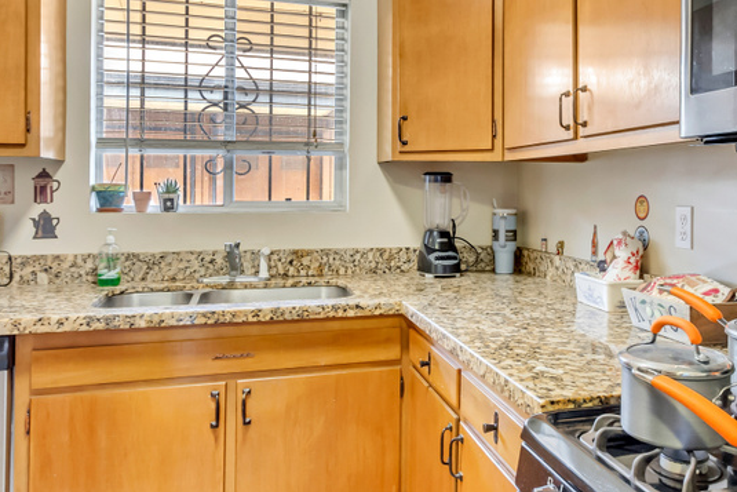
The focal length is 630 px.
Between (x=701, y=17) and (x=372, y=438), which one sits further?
(x=372, y=438)

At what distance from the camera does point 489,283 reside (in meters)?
2.42

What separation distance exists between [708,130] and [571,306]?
98cm

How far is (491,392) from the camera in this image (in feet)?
4.46

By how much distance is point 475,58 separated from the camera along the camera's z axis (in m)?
2.21

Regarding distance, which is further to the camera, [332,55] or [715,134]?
[332,55]

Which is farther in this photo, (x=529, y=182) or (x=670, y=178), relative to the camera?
(x=529, y=182)

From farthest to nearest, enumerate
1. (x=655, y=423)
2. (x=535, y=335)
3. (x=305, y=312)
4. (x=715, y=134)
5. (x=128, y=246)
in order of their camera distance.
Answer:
(x=128, y=246), (x=305, y=312), (x=535, y=335), (x=715, y=134), (x=655, y=423)

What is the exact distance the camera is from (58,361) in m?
1.99

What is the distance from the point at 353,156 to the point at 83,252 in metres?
1.09

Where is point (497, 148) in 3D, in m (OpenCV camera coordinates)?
(0.47, -0.35, 2.19)

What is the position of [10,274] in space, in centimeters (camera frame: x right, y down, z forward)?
(-127, 9, 256)

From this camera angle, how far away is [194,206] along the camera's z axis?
2.72 m

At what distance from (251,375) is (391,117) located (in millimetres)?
1081

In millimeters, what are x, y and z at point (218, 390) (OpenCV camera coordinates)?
(-431, 426, 2058)

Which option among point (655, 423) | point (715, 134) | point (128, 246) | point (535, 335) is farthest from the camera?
point (128, 246)

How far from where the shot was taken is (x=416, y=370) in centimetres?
201

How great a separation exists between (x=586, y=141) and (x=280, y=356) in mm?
1149

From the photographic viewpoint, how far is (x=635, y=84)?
1.33 m

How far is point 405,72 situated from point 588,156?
769 mm

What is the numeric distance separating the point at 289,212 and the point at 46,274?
0.90 m

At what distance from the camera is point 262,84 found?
2.74 meters

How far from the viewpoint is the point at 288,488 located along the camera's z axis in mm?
2120
